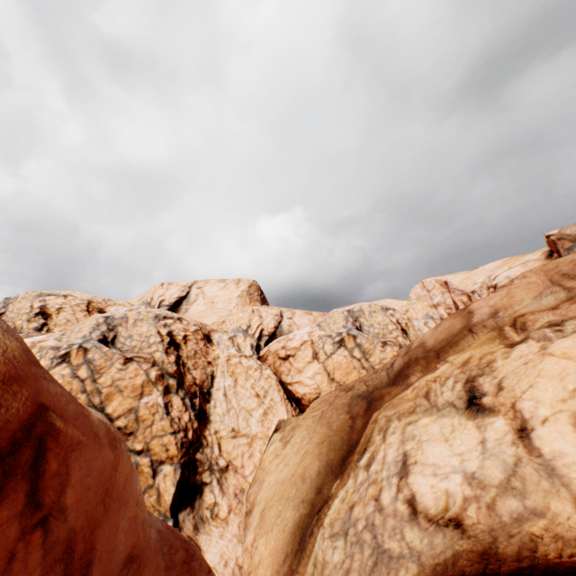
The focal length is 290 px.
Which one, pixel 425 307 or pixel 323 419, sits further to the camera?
pixel 425 307

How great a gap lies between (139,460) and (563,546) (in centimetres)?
2599

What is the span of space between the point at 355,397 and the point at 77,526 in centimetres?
640

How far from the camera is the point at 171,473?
72.3 feet

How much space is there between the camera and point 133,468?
673cm

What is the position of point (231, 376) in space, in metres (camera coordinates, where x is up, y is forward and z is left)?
(-9.61, 31.23, 6.10)

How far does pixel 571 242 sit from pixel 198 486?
1710 inches

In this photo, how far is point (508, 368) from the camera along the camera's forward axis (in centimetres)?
511

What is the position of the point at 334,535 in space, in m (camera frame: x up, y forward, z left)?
(-3.74, 4.35, -0.70)

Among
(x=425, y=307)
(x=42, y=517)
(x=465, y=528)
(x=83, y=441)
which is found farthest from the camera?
(x=425, y=307)

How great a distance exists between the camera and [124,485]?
6090mm

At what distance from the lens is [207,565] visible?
843 cm

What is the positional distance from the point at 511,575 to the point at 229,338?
34.5 meters

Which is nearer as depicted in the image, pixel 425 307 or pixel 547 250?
pixel 547 250

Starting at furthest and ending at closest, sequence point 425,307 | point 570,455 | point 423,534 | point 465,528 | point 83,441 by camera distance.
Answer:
1. point 425,307
2. point 83,441
3. point 423,534
4. point 465,528
5. point 570,455

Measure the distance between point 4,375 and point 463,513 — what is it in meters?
6.47

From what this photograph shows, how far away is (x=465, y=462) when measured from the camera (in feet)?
11.9

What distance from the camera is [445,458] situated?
391 centimetres

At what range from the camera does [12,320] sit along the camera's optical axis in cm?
5772

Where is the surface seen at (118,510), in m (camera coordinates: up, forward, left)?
(-4.42, 5.71, 3.37)

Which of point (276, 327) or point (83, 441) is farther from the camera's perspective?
point (276, 327)

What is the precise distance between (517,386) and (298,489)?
13.3 ft

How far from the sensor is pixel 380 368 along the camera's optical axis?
9398mm
